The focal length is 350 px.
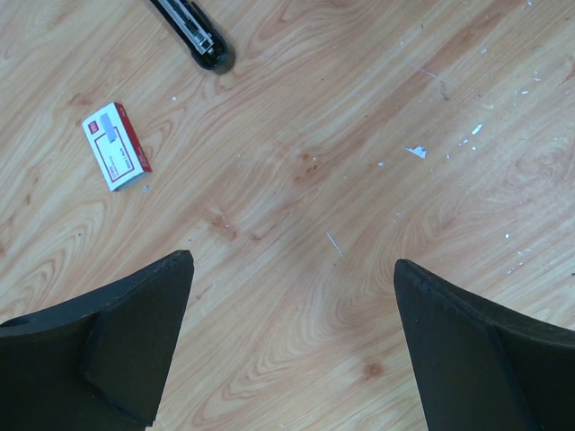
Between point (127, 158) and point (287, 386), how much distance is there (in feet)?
0.789

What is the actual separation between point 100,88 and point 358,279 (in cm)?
28.7

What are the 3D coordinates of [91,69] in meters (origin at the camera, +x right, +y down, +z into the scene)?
(-0.186, -0.138, 0.320)

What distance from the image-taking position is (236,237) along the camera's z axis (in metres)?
0.298

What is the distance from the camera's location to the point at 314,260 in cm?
28.3

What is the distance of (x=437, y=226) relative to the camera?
259mm

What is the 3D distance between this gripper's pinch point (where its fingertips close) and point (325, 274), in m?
0.138

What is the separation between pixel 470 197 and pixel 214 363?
25.2 cm

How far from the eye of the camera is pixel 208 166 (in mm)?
299

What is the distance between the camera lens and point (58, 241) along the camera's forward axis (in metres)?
0.342

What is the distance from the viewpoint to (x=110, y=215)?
326 millimetres

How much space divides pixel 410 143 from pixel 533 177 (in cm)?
8.7

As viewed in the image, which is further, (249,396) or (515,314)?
(249,396)

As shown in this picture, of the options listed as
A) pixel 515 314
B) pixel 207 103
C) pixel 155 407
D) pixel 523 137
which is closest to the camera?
pixel 515 314

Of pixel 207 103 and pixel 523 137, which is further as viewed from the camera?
pixel 207 103

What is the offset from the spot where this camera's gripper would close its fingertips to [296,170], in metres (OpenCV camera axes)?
(0.004, -0.057, 0.132)

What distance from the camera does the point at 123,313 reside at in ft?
0.301

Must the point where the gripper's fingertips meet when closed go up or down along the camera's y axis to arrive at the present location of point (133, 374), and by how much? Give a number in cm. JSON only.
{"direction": "down", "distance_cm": 2.6}

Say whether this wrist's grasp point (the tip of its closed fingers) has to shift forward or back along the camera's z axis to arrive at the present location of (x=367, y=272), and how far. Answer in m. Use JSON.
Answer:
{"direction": "forward", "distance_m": 0.124}

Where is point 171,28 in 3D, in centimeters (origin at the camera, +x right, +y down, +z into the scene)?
(-10.5, -16.4, 29.9)

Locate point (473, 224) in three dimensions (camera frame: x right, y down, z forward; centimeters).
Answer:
(13.1, 0.4, 25.3)

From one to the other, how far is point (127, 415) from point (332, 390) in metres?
0.224

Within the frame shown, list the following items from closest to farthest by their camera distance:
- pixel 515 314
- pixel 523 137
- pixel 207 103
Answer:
pixel 515 314, pixel 523 137, pixel 207 103

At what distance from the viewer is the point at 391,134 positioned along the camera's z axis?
0.263 metres

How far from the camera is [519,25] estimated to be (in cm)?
23.8

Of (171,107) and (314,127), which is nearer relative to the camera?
(314,127)

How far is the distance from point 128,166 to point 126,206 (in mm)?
40
